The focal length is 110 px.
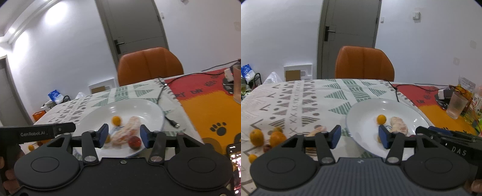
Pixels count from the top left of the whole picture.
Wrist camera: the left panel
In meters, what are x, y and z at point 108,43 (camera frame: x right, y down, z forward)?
(-0.241, -0.859, 1.573)

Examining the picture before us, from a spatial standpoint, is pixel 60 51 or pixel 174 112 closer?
pixel 174 112

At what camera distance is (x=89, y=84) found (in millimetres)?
1853

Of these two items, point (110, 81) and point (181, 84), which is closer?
point (181, 84)

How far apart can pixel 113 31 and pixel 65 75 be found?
3.654 ft

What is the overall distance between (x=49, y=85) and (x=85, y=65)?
0.926m

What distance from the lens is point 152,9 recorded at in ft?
4.258

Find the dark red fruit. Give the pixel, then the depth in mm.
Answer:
(134, 142), 179 mm

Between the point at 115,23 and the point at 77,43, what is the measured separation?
70.2 cm

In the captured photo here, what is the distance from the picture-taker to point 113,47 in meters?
1.598

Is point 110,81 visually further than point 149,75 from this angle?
Yes

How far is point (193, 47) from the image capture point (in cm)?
87.2

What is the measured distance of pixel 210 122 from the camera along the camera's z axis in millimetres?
195

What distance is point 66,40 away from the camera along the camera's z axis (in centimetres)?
154.5

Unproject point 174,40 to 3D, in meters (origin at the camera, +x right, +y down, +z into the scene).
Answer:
(0.675, -0.787, 1.226)

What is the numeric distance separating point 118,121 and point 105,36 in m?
1.640

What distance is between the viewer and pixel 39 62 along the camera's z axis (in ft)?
5.521

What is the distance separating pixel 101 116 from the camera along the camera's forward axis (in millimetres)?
309
